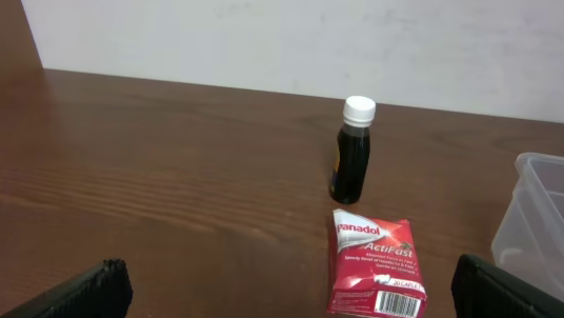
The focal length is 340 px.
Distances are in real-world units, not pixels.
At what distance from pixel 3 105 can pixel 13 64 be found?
12.8 centimetres

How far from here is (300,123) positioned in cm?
52.1

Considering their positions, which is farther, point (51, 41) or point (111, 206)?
point (51, 41)

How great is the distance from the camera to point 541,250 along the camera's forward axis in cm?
23.8

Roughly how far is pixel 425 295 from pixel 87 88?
1.993 feet

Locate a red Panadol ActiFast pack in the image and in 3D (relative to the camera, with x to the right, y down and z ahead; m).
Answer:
(376,266), at (0.071, 0.081, 0.257)

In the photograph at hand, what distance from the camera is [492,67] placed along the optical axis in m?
0.520

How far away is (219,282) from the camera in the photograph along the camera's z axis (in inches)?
11.14

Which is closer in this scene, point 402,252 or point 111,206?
point 402,252

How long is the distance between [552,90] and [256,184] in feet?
1.602

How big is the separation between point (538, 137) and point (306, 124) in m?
0.357

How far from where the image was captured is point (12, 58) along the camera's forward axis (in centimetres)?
60.5

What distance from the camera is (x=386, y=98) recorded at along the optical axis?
0.576 m

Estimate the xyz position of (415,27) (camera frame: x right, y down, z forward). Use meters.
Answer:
(0.200, -0.197, 0.507)

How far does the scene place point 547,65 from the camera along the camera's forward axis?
0.505 meters

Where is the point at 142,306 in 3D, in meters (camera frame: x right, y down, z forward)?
(-0.107, 0.113, 0.262)

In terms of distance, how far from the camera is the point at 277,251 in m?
0.314
